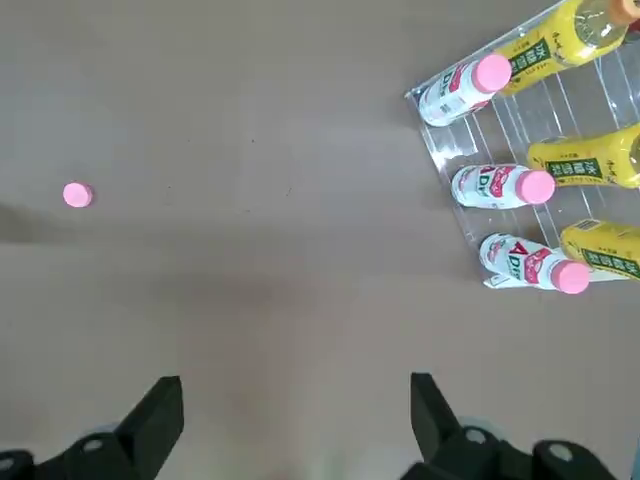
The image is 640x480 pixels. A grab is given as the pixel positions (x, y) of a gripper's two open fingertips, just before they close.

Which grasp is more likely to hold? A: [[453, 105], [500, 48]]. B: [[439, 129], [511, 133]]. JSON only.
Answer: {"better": "A", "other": "misses"}

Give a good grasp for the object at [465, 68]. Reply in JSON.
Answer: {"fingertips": [[463, 59], [492, 105]]}

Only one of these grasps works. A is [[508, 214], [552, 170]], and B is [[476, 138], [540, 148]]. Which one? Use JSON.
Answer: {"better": "A", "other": "misses"}

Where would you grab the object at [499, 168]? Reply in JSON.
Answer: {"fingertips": [[513, 213], [518, 158]]}

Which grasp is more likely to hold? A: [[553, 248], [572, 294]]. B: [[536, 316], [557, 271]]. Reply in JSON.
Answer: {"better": "A", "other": "finger_hits_object"}

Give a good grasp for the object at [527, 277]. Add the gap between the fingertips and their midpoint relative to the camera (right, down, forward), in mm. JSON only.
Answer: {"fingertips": [[542, 293], [563, 247]], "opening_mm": 62, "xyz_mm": [289, 36, 480]}

